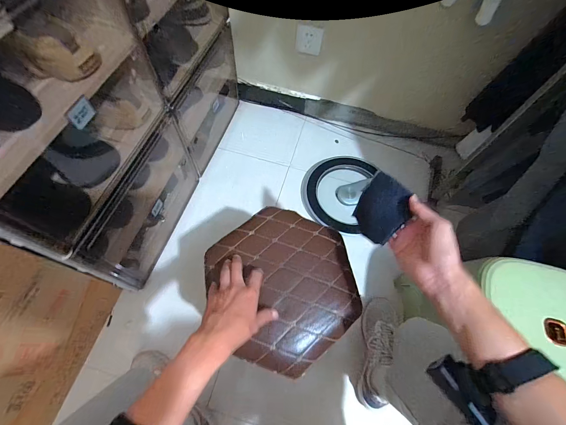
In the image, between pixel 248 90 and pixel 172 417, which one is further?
pixel 248 90

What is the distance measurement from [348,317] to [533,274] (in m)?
0.460

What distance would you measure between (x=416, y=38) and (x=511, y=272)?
80.6 centimetres

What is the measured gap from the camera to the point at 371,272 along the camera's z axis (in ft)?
2.858

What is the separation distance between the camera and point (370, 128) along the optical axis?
1195mm

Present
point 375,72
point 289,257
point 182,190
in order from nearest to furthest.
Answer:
point 289,257 < point 182,190 < point 375,72

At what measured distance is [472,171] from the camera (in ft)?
2.790

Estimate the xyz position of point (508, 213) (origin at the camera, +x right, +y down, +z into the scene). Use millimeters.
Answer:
(552, 3, 662)

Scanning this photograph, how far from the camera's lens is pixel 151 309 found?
2.696 ft

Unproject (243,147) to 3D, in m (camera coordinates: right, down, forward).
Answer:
(-0.164, -0.269, 1.123)

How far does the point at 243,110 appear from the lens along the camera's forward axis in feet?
3.952

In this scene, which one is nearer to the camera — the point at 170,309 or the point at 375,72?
the point at 170,309

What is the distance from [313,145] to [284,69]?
1.083 ft

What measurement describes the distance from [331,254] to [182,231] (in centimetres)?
57.6

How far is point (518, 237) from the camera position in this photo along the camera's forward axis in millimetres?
634

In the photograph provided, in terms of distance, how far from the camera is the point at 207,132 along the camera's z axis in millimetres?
1097

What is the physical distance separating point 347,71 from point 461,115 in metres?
0.456

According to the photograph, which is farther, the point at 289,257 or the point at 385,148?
the point at 385,148

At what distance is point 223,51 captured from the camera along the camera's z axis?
960mm

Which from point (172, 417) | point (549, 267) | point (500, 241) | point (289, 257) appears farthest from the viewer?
point (500, 241)

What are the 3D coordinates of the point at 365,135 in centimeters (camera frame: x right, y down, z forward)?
(36.8, -34.6, 121.6)

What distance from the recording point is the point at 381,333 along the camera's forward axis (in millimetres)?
743

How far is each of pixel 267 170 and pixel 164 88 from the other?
1.582ft
